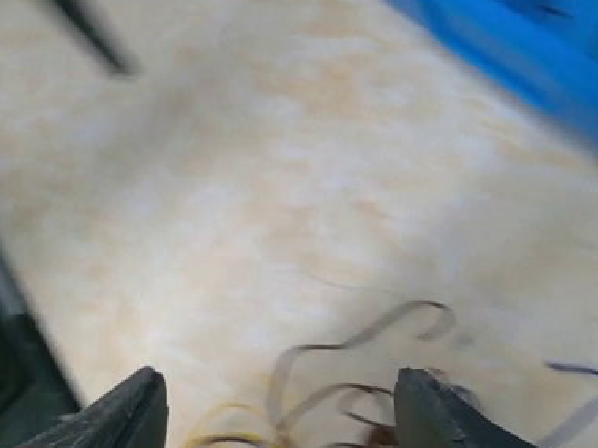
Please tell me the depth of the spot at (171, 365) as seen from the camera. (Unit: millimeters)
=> approximately 345 millimeters
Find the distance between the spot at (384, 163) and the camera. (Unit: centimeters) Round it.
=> approximately 34 centimeters
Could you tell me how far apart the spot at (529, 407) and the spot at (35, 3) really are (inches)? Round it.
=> approximately 18 inches
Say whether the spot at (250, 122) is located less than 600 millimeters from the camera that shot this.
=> yes
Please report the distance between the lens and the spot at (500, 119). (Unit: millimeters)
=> approximately 322 millimeters
